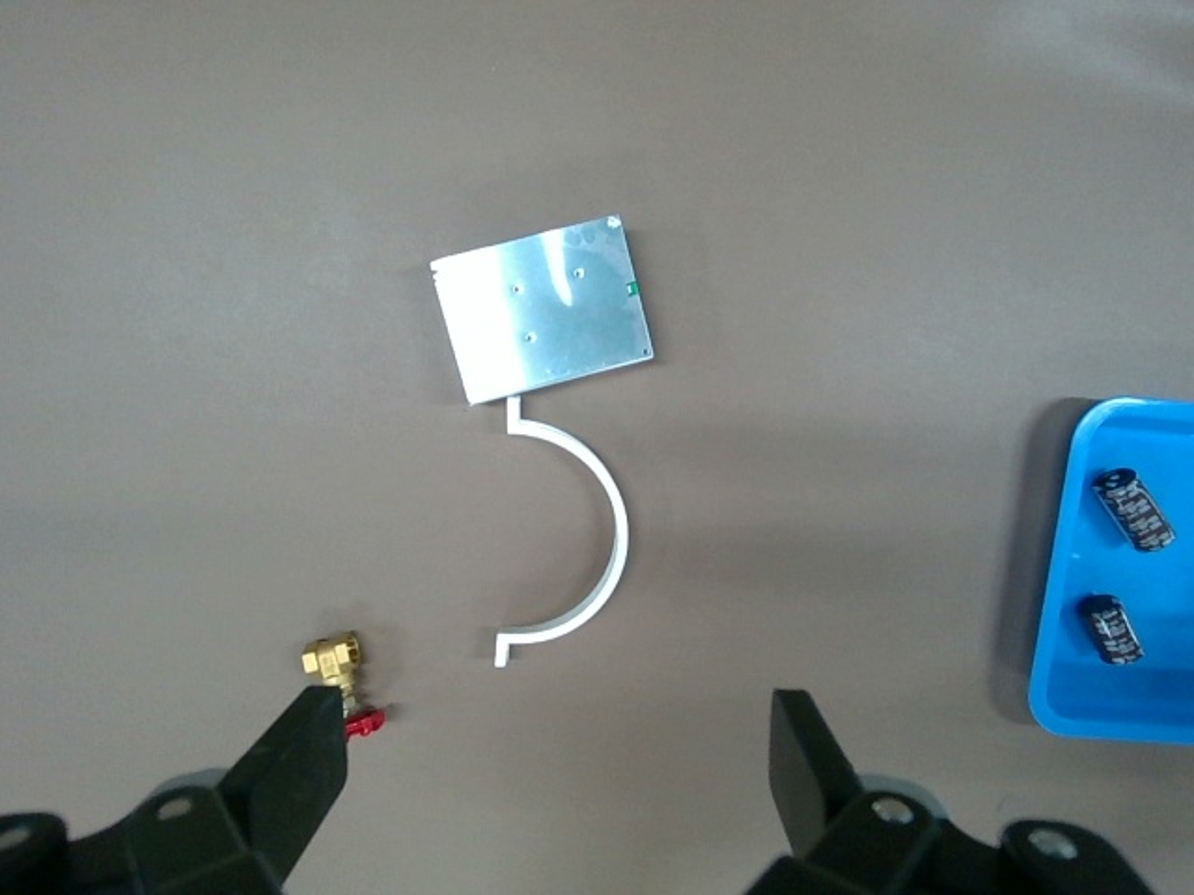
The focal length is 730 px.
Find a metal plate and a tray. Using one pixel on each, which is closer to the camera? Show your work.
Metal plate: at (541, 308), depth ≈ 48.5 cm
Tray: at (1079, 694), depth ≈ 57.2 cm
Comparison: 48.5 < 57.2
Answer: metal plate
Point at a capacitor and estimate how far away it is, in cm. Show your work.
Position in the image: (1122, 493)
Edges: (1108, 472), (1161, 548)
Size in pixels = √((1161 - 1108)² + (548 - 472)²) = 93 px
Physical size ≈ 6.9 cm
Depth = focal length · physical size / size in pixels = 730 · 6.9 / 93 = 54.2 cm
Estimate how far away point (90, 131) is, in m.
0.49
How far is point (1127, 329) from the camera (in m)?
0.55
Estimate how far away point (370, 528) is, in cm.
53.5
